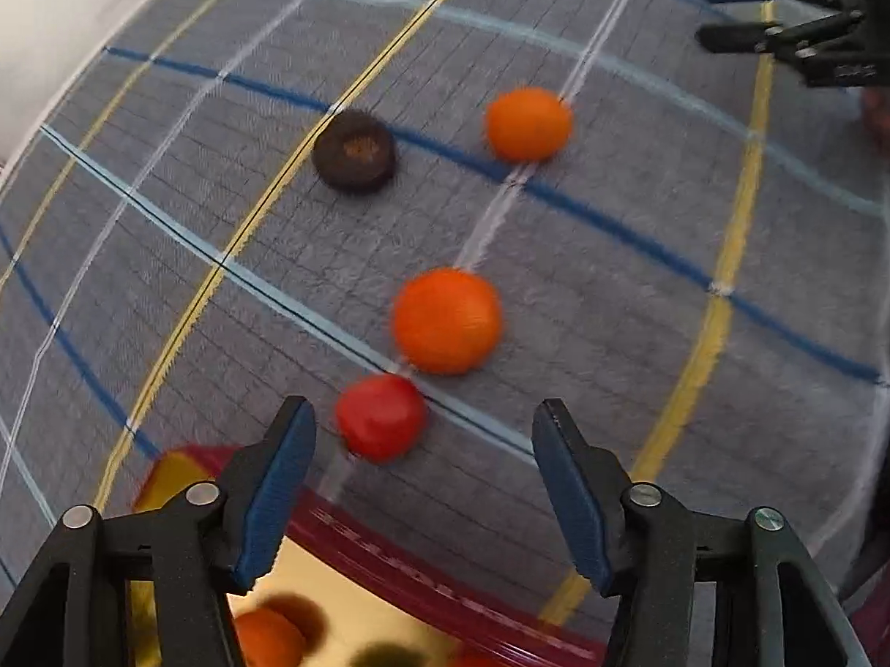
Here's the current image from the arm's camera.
(1) Edge to edge, how wide is the red fruit @ x=380, y=415? Roughly is fine. Tell me briefly.
Solution: Probably around 4 centimeters.
(2) Give me the depth of the red fruit @ x=380, y=415. Roughly is fine. Tell me briefly.
Solution: Estimated at 17 centimeters.
(3) Give the 3D distance separating the red fruit @ x=380, y=415 and the dark brown fruit @ x=355, y=152. Roughly is fine. Tell me briefly.
Solution: Somewhere around 12 centimeters.
(4) What's the distance from my viewpoint to the dark brown fruit @ x=355, y=152? Roughly is fine. Tell me briefly.
Solution: Close to 21 centimeters.
